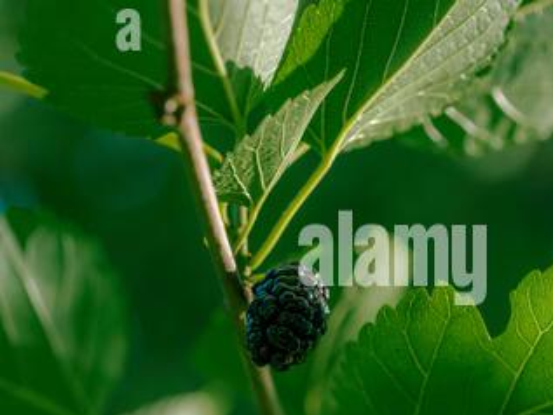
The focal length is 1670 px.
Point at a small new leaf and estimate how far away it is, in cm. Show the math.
Pixel: (269, 150)
Opposite edges: (224, 199), (339, 75)
Apparent span = sqrt((339 - 224)^2 + (199 - 75)^2) = 169 px
Actual span: about 2.6 cm
Distance from the camera = focal length * actual span / apparent span = 1670 * 2.6 / 169 = 25.7 cm
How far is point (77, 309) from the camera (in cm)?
36.9
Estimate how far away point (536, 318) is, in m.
0.269
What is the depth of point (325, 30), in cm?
26.9
